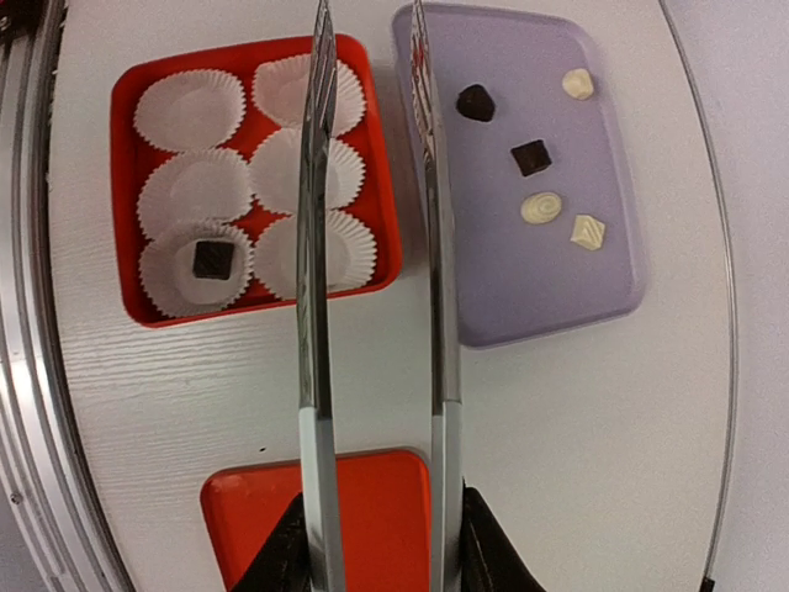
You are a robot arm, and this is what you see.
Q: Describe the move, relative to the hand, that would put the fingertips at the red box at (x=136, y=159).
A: 187 millimetres to the left, then 60 millimetres up, then 234 millimetres forward
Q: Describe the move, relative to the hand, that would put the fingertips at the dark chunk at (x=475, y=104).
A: 78 millimetres to the right, then 88 millimetres up, then 296 millimetres forward
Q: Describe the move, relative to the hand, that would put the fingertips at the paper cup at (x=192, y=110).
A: 144 millimetres to the left, then 91 millimetres up, then 256 millimetres forward
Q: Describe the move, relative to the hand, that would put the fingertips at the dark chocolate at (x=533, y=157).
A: 129 millimetres to the right, then 47 millimetres up, then 287 millimetres forward
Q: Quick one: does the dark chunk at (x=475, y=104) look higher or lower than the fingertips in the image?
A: higher
